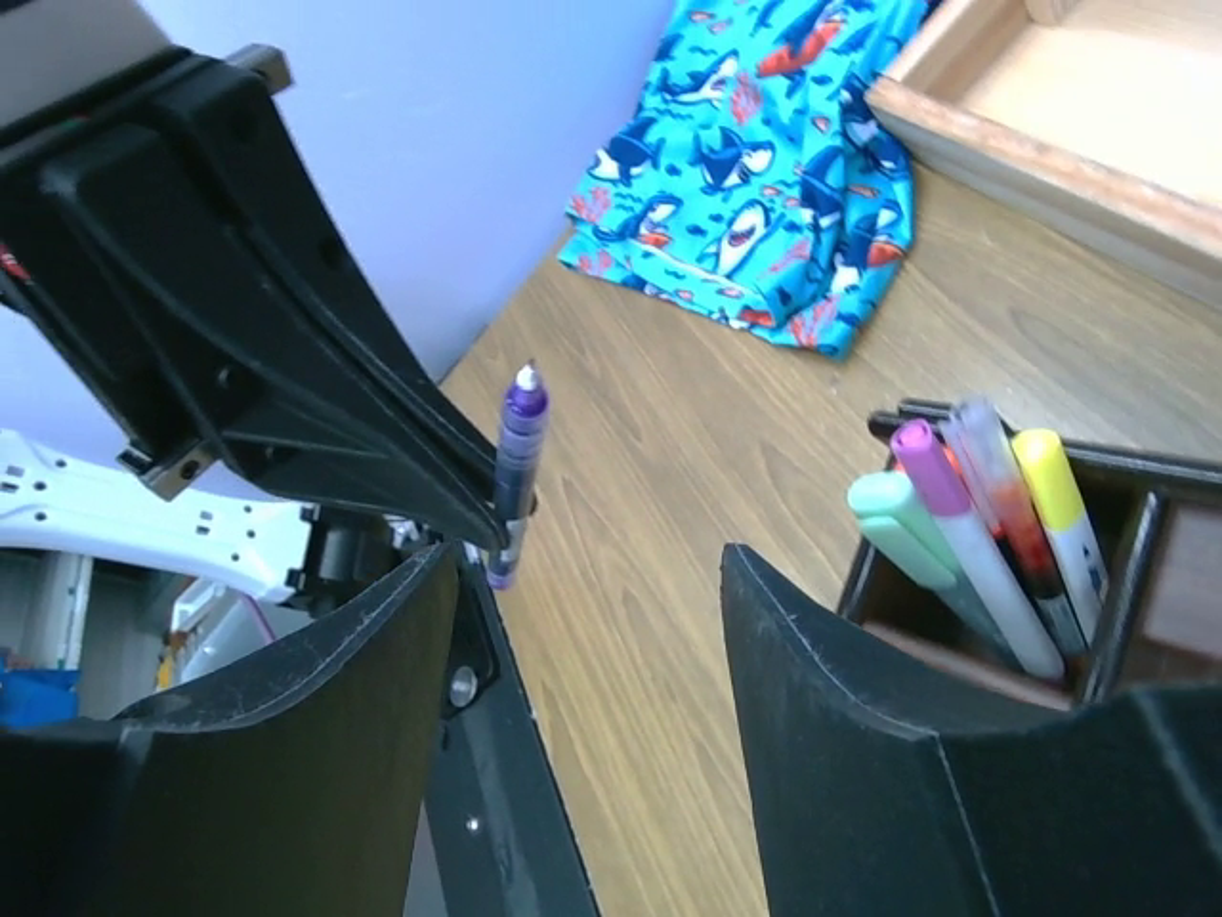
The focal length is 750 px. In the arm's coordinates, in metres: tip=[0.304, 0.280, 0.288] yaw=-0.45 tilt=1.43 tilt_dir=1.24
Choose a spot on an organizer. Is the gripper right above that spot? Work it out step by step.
Organizer: pixel (1152, 505)
Where the gripper would land: (1005, 735)
Error right in the image ~ 0.088 m
Error up in the image ~ 0.032 m
Image right, in the arm's axes = (cos(yaw), sin(yaw)) = (cos(-0.45), sin(-0.45)) = (0.900, -0.435)
Image up, in the arm's axes = (-sin(yaw), cos(yaw)) = (0.435, 0.900)
Move = error right * image right + error up * image up = 0.088 * (0.900, -0.435) + 0.032 * (0.435, 0.900) = (0.093, -0.009) m
New position = tip + move = (0.304, 0.280) + (0.093, -0.009) = (0.397, 0.271) m
Length of the move = sqrt(0.093**2 + (-0.009)**2) = 0.093 m
Lined up (within 0.02 m)? 0.093 >= 0.02, so no
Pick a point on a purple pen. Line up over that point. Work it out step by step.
Purple pen: pixel (524, 415)
Where the gripper would land: (1005, 735)
Error right in the image ~ 0.000 m
Error up in the image ~ 0.025 m
Image right, in the arm's axes = (cos(yaw), sin(yaw)) = (cos(-0.45), sin(-0.45)) = (0.900, -0.435)
Image up, in the arm's axes = (-sin(yaw), cos(yaw)) = (0.435, 0.900)
Move = error right * image right + error up * image up = 0.000 * (0.900, -0.435) + 0.025 * (0.435, 0.900) = (0.011, 0.023) m
New position = tip + move = (0.304, 0.280) + (0.011, 0.023) = (0.315, 0.303) m
Length of the move = sqrt(0.011**2 + 0.023**2) = 0.025 m
Lined up before moving (within 0.02 m)? 0.025 >= 0.02, so no
